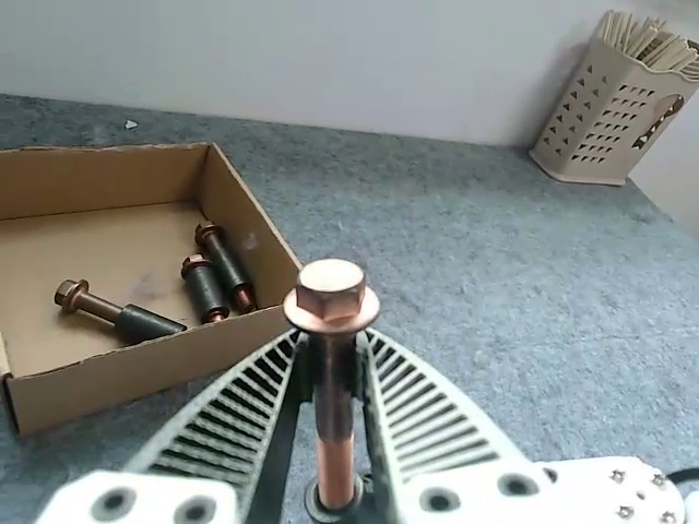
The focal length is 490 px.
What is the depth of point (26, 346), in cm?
25.5
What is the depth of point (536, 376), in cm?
36.0
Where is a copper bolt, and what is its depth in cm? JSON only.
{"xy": [331, 377], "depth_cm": 11.2}
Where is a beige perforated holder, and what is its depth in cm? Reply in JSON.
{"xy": [613, 104], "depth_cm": 57.5}
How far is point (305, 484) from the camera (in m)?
0.251
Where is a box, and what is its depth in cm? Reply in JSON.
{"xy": [130, 366], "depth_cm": 23.1}
